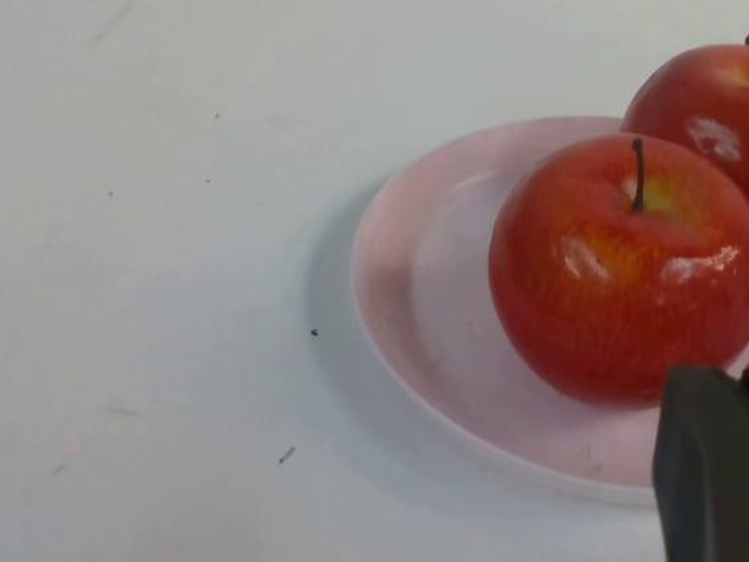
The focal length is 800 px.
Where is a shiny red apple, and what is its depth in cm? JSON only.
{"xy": [629, 260], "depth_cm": 19.9}
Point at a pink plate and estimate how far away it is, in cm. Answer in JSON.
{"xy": [428, 317], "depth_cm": 28.0}
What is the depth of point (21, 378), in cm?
26.8
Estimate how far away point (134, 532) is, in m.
0.23
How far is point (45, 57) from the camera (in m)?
0.43
